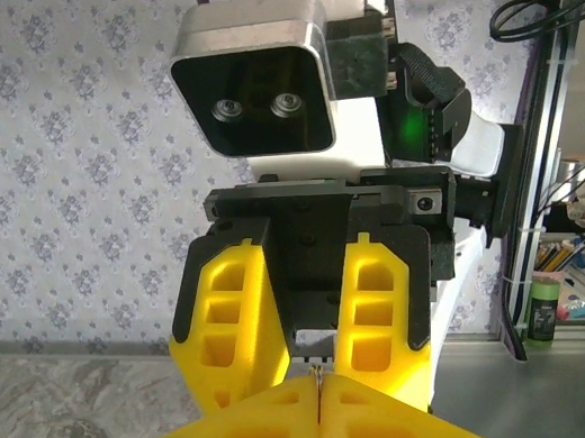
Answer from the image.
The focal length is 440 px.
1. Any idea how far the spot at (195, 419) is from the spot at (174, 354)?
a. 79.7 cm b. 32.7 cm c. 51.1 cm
c
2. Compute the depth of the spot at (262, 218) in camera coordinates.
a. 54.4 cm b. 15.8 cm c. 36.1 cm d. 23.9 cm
b
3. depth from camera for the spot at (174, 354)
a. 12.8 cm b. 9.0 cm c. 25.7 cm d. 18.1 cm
a
